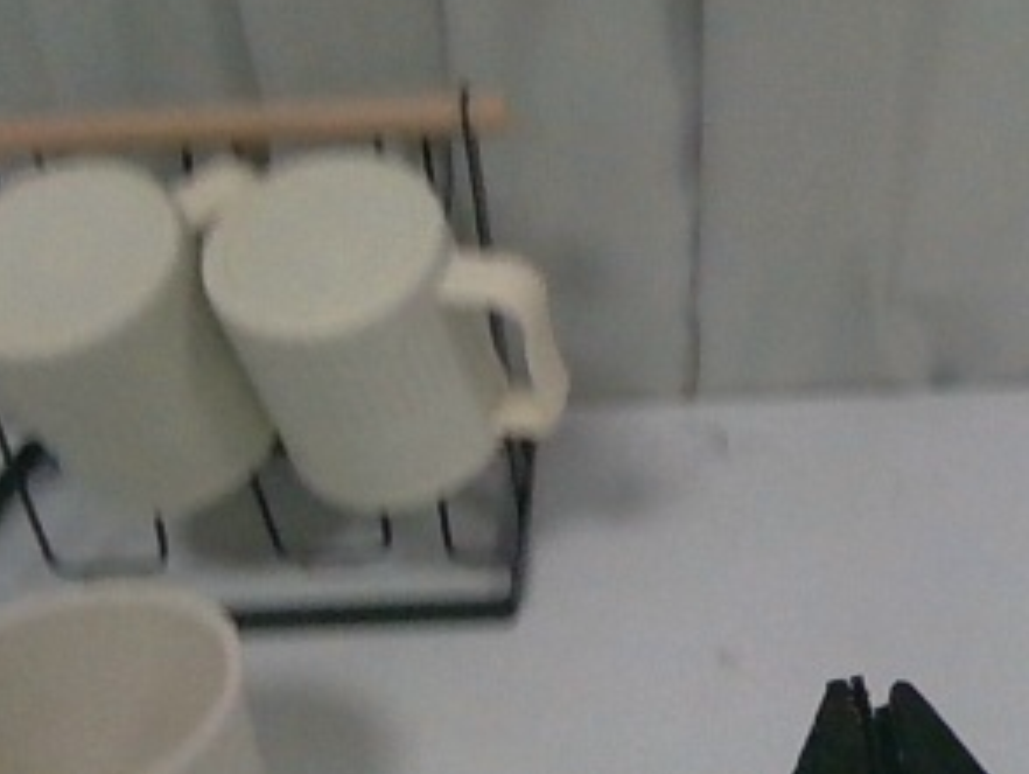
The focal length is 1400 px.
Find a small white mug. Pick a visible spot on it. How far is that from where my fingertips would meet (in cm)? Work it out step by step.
Where the fingertips would meet: at (810, 708), depth ≈ 10.0 cm
Small white mug: at (355, 309), depth ≈ 40.6 cm
Forward = object depth − fingertip depth = 40.6 − 10.0 = 30.6 cm
Right of the fingertips ≈ -10.9 cm
Down from the fingertips ≈ -4.7 cm
Straight-line distance = √(forward² + right² + down²) = √(30.6² + (-10.9)² + (-4.7)²) = 32.8 cm
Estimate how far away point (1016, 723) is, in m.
0.457
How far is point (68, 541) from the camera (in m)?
0.541
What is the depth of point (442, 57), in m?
0.516
